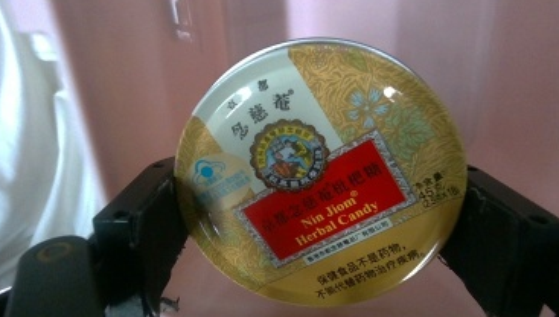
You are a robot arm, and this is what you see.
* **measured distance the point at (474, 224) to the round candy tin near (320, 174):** 3.9 cm.
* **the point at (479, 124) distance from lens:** 19.4 cm.
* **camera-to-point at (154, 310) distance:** 7.2 cm.
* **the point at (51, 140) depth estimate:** 23.9 cm.
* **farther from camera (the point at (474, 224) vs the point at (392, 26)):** The point at (392, 26).
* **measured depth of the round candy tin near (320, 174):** 7.8 cm.
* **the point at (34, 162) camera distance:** 24.2 cm.
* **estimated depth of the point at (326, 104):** 7.3 cm.
